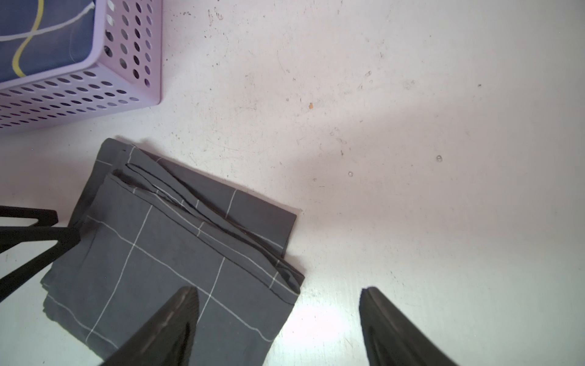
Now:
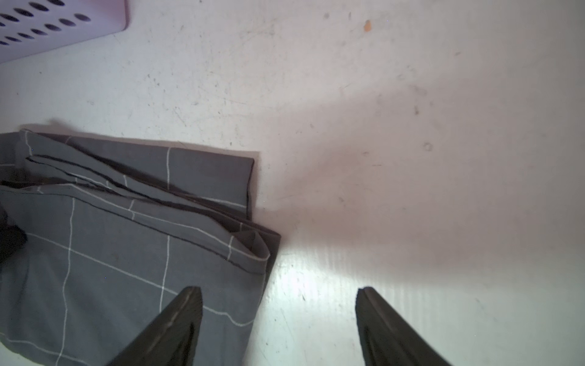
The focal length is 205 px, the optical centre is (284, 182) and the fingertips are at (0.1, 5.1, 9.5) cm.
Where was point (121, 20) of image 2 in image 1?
[156, 99]
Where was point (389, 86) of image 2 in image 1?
[325, 139]
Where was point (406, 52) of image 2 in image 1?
[333, 120]
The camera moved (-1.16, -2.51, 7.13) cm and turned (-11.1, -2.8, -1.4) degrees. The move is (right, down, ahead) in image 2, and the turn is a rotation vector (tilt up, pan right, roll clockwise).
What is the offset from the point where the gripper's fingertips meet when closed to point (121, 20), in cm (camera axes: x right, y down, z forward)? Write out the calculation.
Same point in image 1: (156, 99)
Lens distortion: small
With the camera's turn undone = (156, 99) rotated by (11.1, 2.8, 1.4) degrees = (160, 48)
Shift in x = 160 - 121 = 39 px
Pixels from centre = 160 - 284 = -124 px
Depth = (focal length · move right - pixels from centre · move ahead) / shift = (205 · (-1.16) - (-124) · 7.13) / 39 = (-237.8 - (-884.12)) / 39 = 646.32 / 39 = 16.6 cm
Right of the camera ≈ -13.3 cm
Down from the camera ≈ -12.3 cm
Offset = (right, down, depth) - fingertips = (-13.3, -12.3, 16.6) - (0.1, 5.1, 9.5) = (-13.4, -17.4, 7.1) cm
Is that point where the fingertips would close? no
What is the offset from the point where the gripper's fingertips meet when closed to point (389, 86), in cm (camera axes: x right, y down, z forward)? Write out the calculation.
Same point in image 1: (325, 139)
Lens distortion: small
With the camera's turn undone = (325, 139) rotated by (11.1, 2.8, 1.4) degrees = (340, 96)
Shift in x = 340 - 389 = -49 px
Pixels from centre = 340 - 284 = 56 px
Depth = (focal length · move right - pixels from centre · move ahead) / shift = (205 · (-1.16) - 56 · 7.13) / (-49) = (-237.8 - 399.28) / (-49) = -637.08 / (-49) = 13.0 cm
Right of the camera ≈ 6.6 cm
Down from the camera ≈ -5.7 cm
Offset = (right, down, depth) - fingertips = (6.6, -5.7, 13.0) - (0.1, 5.1, 9.5) = (6.5, -10.8, 3.5) cm
Is that point where the fingertips would close? no
